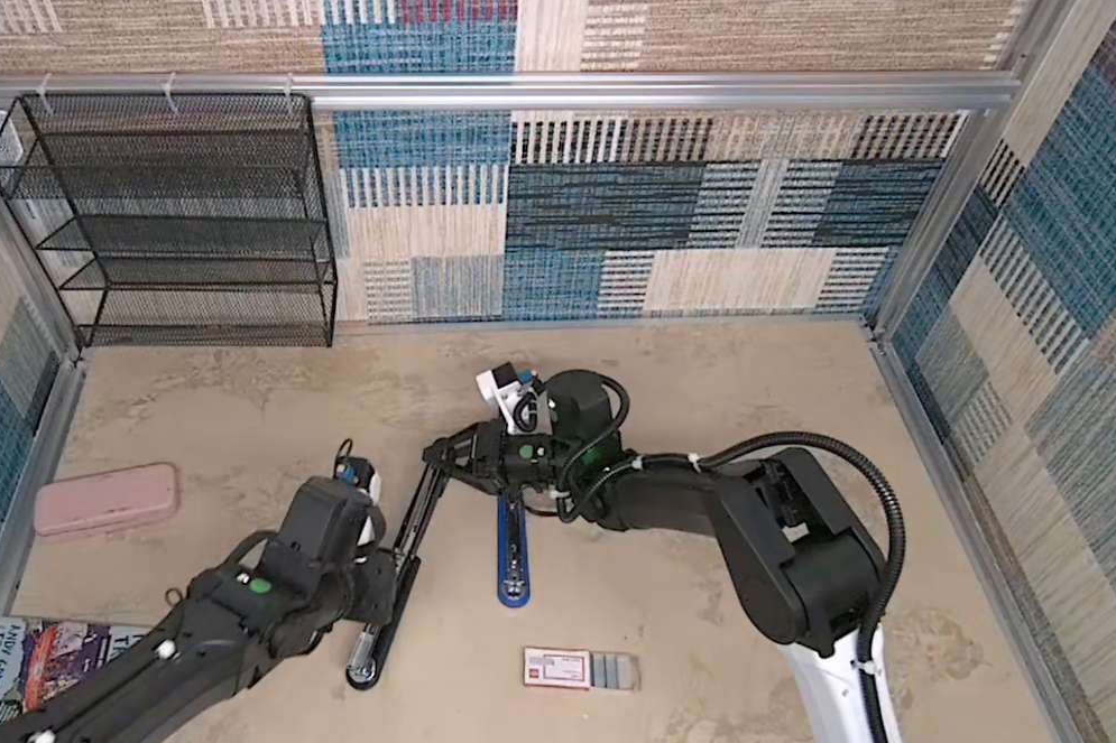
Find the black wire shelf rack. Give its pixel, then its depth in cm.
(166, 221), 113.5 cm
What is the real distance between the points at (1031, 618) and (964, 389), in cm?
29.3
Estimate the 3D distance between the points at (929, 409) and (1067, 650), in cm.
37.2
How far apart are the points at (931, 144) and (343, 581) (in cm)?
91.8
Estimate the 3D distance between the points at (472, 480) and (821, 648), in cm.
41.6
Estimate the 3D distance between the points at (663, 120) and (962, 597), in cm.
66.5
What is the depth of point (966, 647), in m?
0.93
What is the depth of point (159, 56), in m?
0.95
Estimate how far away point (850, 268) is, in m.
1.23
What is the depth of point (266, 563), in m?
0.67
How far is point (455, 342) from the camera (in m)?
1.23
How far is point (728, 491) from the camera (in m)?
0.64
